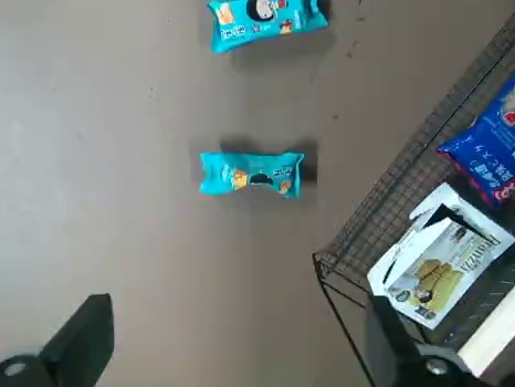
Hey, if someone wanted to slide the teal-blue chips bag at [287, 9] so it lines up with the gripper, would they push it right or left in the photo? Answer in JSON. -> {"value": "left"}
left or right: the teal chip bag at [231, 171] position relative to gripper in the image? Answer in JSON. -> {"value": "left"}
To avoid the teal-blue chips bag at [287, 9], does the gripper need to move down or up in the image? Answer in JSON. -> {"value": "down"}
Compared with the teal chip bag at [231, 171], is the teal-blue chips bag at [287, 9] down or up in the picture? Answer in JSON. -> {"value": "up"}
